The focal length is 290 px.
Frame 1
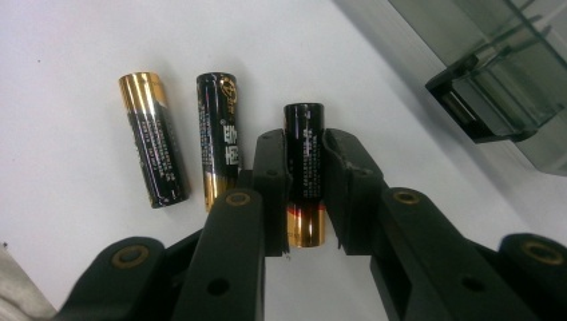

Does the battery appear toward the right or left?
left

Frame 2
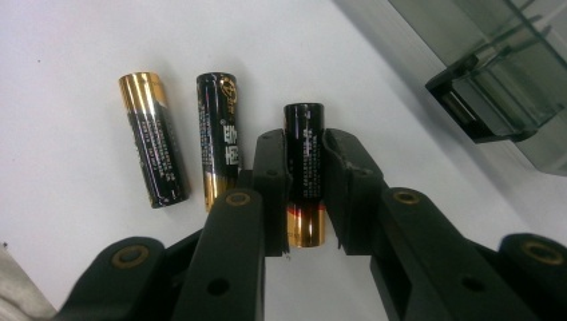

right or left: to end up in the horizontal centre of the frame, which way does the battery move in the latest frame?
right

